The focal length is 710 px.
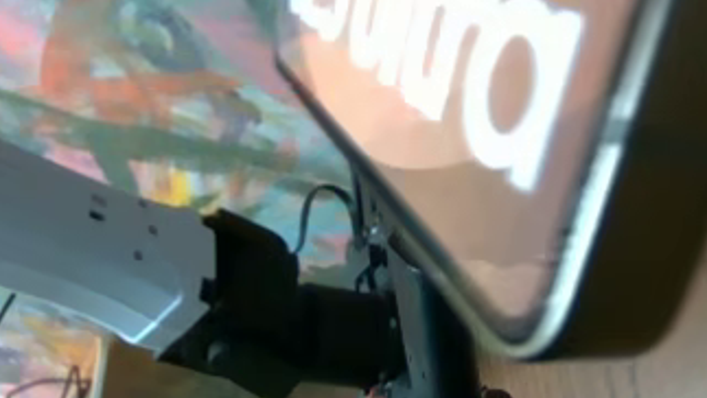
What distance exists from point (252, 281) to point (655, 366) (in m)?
0.213

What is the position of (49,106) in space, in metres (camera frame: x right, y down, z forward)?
(-0.435, -0.135, 1.081)

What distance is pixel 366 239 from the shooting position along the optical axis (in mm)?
518

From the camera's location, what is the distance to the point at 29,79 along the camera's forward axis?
1.041 meters

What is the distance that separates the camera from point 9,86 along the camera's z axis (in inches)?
41.23

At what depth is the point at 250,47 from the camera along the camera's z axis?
1.010 metres

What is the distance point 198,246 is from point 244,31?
0.657 m

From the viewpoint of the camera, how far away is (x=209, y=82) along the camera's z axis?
1.060 m

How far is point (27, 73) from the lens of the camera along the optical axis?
1030mm

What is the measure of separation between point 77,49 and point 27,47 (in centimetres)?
6.2

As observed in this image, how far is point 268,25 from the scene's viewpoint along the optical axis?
0.980 meters

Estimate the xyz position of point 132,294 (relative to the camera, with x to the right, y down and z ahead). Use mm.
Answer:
(-106, 46, 359)

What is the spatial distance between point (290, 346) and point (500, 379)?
4.77 inches

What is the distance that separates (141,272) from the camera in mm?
358

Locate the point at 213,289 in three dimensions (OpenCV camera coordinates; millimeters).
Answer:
(-71, 47, 379)

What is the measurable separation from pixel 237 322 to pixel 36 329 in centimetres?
139.7

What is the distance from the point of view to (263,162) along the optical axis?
1.212 meters
